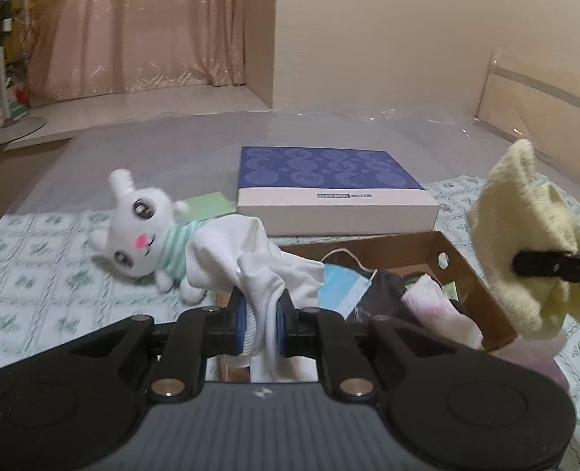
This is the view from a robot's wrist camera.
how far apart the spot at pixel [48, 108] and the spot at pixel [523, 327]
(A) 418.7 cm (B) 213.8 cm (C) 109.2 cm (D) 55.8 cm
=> B
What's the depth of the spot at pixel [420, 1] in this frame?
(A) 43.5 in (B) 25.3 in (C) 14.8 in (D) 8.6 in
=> A
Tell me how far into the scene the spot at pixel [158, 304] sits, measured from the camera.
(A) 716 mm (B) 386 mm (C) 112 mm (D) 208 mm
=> B
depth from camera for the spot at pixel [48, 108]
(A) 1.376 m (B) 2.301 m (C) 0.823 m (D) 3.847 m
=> A
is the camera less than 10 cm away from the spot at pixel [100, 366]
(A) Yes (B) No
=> A
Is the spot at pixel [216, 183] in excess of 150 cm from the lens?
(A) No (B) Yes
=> A
